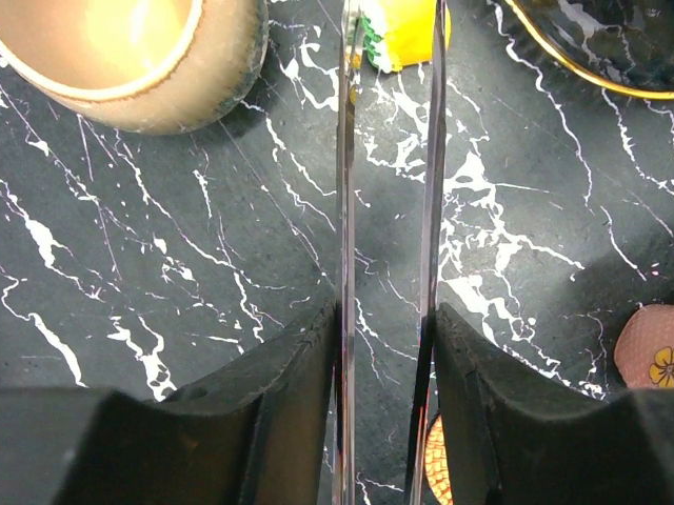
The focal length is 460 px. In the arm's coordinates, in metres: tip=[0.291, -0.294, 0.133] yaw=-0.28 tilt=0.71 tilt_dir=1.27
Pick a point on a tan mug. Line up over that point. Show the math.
Tan mug: at (80, 49)
Going straight down, the gripper lands at: (380, 254)
Gap right in the image: about -0.124 m
Gap up in the image: about 0.095 m
Image right, in the arm's axes = (cos(yaw), sin(yaw)) = (cos(-0.28), sin(-0.28)) = (0.961, -0.276)
Image up, in the arm's axes = (-sin(yaw), cos(yaw)) = (0.276, 0.961)
Move = gap right * image right + gap up * image up = -0.124 * (0.961, -0.276) + 0.095 * (0.276, 0.961) = (-0.093, 0.126) m
Target = tip + move = (0.291, -0.294) + (-0.093, 0.126) = (0.198, -0.168) m
Distance to move = sqrt((-0.093)^2 + 0.126^2) = 0.157 m
Lined up before moving (within 0.02 m)? 0.157 >= 0.02, so no
